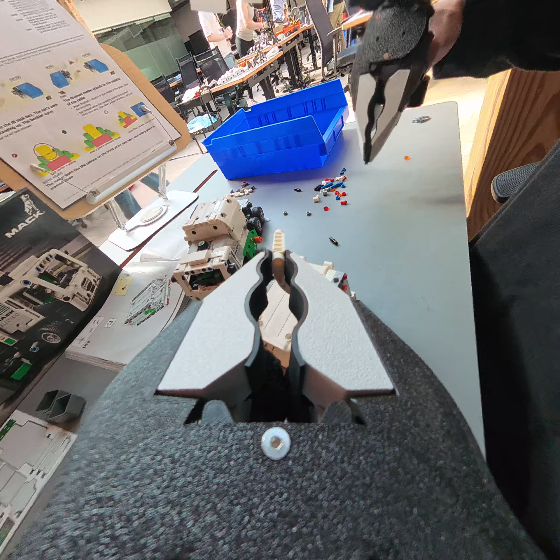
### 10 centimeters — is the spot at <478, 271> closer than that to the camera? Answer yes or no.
no

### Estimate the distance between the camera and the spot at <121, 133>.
about 47.0 centimeters

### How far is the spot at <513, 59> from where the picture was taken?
about 28.5 centimeters

